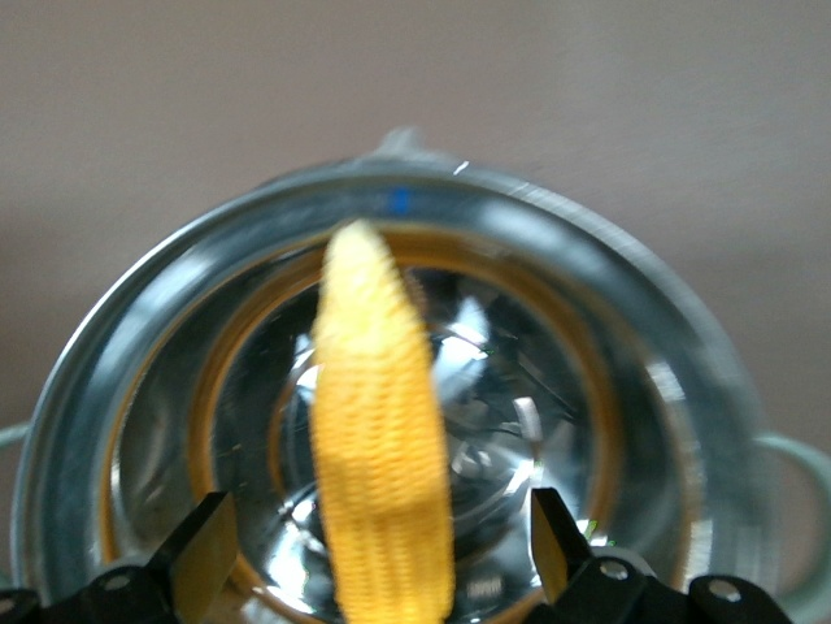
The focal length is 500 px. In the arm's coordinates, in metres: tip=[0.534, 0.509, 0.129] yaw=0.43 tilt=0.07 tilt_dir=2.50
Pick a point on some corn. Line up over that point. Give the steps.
Corn: at (379, 449)
Where the gripper would land: (389, 476)
Error right in the image ≈ -0.004 m
Error up in the image ≈ 0.011 m
Image right, in the arm's axes = (cos(yaw), sin(yaw)) = (cos(0.43), sin(0.43)) = (0.909, 0.417)
Image up, in the arm's axes = (-sin(yaw), cos(yaw)) = (-0.417, 0.909)
Move = error right × image right + error up × image up = -0.004 × (0.909, 0.417) + 0.011 × (-0.417, 0.909) = (-0.008, 0.008) m
Goal = tip + move = (0.534, 0.509) + (-0.008, 0.008) = (0.526, 0.517) m
Length of the move = √((-0.008)² + 0.008²) = 0.011 m
Lined up before the move (within 0.02 m)? 0.011 < 0.02, so yes
